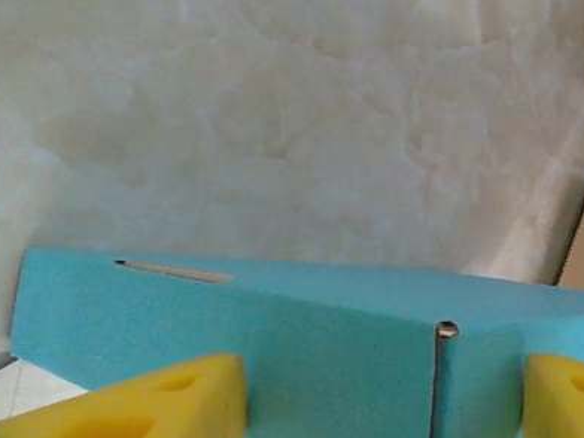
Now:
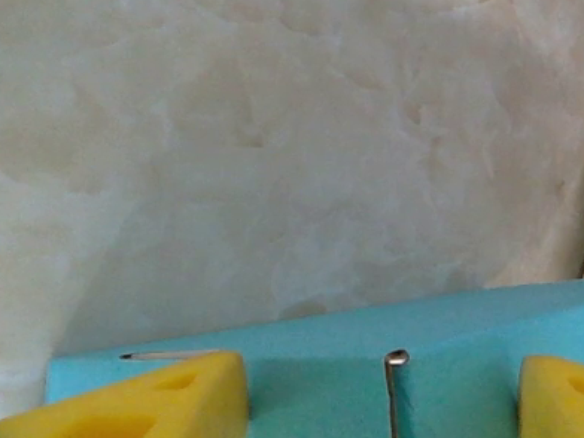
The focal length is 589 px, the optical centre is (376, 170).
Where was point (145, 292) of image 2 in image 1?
hidden
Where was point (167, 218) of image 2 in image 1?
[197, 217]
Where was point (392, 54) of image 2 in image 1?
[405, 83]
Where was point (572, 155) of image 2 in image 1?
[547, 192]
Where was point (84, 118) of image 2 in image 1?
[137, 116]
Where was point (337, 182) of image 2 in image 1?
[345, 198]
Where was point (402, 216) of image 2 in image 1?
[397, 235]
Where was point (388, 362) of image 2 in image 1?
moved
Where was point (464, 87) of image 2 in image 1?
[461, 120]
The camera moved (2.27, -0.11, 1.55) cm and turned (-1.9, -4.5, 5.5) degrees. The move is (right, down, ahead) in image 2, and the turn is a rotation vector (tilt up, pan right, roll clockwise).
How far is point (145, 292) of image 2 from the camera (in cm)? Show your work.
Match in image 1: hidden, so can't triangulate
Estimated depth ≈ 18.0 cm
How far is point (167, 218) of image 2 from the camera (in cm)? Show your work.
Match in image 1: (197, 217)
Lens distortion: small
Without the rotation = (197, 217) rotated by (1.9, 4.5, -5.5) degrees = (251, 211)
Shift in x = 251 - 167 = 84 px
Pixels from centre = 251 - 376 = -125 px
Depth = (focal length × move right - pixels from centre × move ahead) / shift = (589 × 2.27 - (-125) × 1.55) / 84 = (1337.03 - (-193.75)) / 84 = 1530.78 / 84 = 18.2 cm
